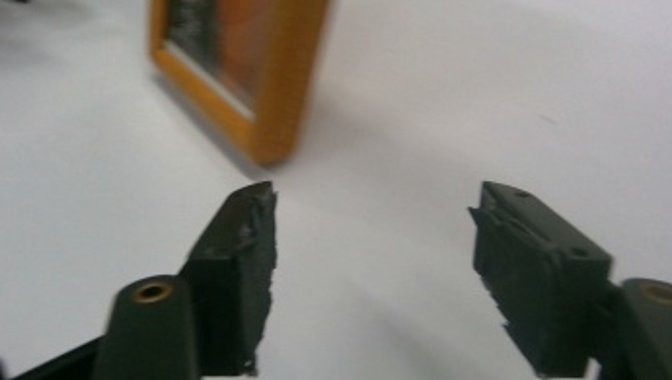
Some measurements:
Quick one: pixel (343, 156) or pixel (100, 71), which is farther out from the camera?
Comparing how far pixel (100, 71) and pixel (343, 156) are from the camera, the farther is pixel (100, 71).
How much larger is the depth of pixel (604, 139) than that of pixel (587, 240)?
The offset in depth of pixel (604, 139) relative to pixel (587, 240) is 117 mm.
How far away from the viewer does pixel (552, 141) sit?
From where the picture was taken, pixel (552, 141) is about 191 mm away.
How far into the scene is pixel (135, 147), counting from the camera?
The depth at pixel (135, 147) is 215 mm.
